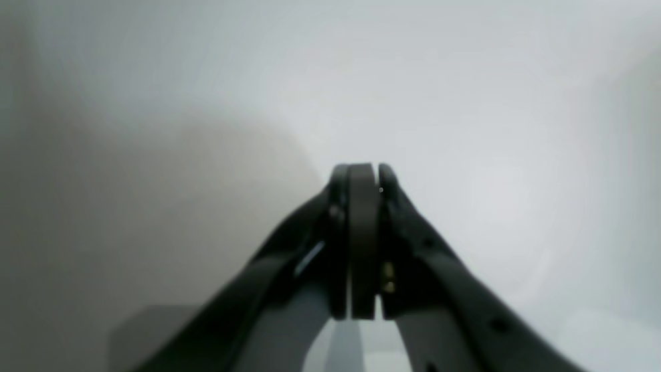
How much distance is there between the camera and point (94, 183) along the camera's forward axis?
166 mm

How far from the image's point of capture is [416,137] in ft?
0.480

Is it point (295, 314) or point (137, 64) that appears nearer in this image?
point (295, 314)

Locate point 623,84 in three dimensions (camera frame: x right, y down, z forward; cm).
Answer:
(11.6, -4.0, 13.7)

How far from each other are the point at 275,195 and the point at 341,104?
0.154ft

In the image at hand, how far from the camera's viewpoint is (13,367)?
0.153 metres

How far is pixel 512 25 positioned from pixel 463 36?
0.021 m

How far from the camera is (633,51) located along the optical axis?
0.139 m

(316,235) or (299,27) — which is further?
(299,27)

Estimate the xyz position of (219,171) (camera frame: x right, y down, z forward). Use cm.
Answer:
(-4.6, -0.6, 15.7)

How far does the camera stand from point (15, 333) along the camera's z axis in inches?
6.16

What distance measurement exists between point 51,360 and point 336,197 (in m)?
0.141

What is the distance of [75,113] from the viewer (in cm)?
17.6

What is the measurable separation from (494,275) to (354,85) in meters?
0.095

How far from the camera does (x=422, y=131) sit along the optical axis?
147 mm

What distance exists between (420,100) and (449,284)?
0.326 ft

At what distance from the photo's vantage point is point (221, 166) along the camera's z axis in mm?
158

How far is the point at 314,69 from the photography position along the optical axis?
16.1 centimetres

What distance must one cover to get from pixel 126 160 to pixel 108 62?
5.0cm

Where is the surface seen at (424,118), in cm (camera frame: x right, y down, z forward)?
(3.9, -2.8, 14.8)
